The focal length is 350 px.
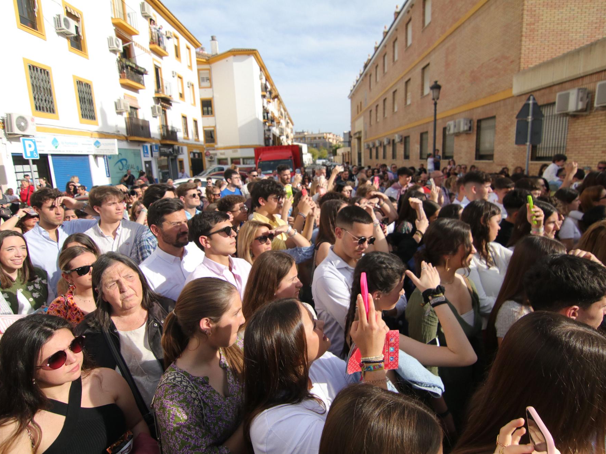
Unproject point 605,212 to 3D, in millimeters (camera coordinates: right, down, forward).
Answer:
(3462, -173, 4045)

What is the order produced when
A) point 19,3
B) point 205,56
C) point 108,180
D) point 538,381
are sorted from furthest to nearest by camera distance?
point 205,56, point 108,180, point 19,3, point 538,381

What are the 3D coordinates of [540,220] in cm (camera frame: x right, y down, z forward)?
(221, -6, 328)

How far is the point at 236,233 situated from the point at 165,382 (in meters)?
1.75

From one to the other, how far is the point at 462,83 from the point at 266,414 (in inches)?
668

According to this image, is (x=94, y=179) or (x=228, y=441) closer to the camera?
(x=228, y=441)

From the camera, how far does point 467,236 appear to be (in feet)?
8.71

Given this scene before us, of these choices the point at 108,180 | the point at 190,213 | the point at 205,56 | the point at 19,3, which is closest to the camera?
the point at 190,213

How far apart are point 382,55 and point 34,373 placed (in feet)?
108

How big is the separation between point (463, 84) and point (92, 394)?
17.0 m

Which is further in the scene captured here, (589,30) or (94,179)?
(94,179)

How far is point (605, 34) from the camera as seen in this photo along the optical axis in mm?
10354

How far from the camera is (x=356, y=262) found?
2.61m

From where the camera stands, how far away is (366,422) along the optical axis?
1.05 m

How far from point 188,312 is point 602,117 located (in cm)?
1050

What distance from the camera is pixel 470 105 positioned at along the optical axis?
14.5 metres

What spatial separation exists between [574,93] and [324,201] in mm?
8397

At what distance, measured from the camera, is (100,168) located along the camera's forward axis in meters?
17.1

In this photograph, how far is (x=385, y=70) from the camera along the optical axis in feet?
94.2

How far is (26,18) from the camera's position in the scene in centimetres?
1282

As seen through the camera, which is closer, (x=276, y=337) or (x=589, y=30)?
(x=276, y=337)

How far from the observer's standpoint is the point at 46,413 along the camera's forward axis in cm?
162

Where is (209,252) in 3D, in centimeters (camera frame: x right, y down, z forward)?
(-80, 22, 300)
